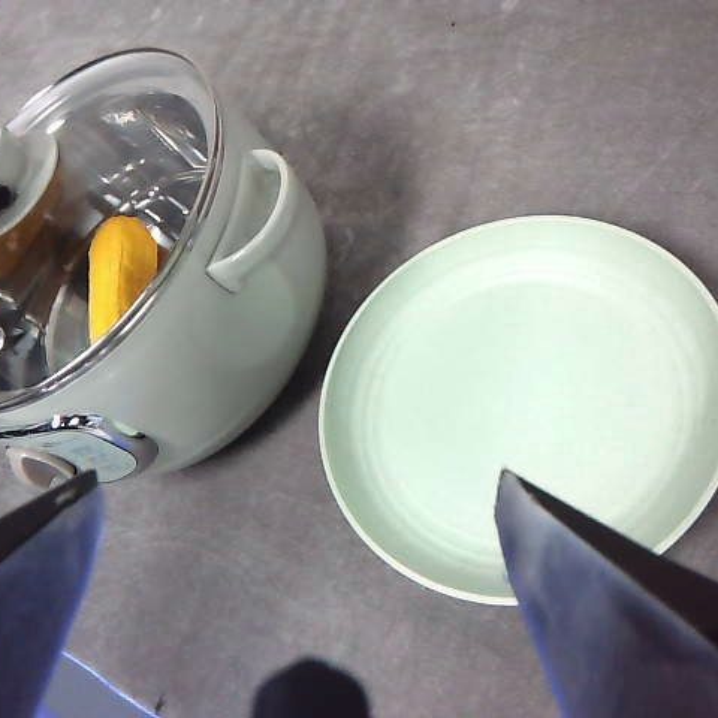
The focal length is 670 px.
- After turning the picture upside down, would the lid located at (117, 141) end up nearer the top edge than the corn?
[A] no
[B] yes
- A
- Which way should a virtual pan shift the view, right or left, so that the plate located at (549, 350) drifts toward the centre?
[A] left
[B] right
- B
